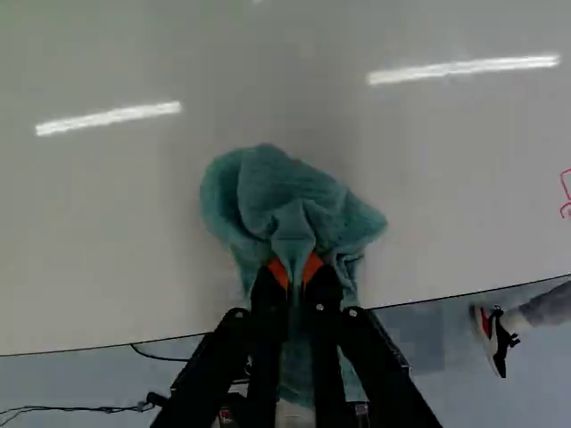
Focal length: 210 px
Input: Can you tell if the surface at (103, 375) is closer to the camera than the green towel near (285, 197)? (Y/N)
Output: N
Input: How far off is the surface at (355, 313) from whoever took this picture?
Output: 12.3 centimeters
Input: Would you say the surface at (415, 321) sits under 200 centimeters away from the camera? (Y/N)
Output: Y
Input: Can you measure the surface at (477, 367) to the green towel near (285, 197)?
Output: 153.1 centimeters
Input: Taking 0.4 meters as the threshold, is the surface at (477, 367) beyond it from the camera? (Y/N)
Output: Y
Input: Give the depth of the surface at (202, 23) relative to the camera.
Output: 18.5 centimeters
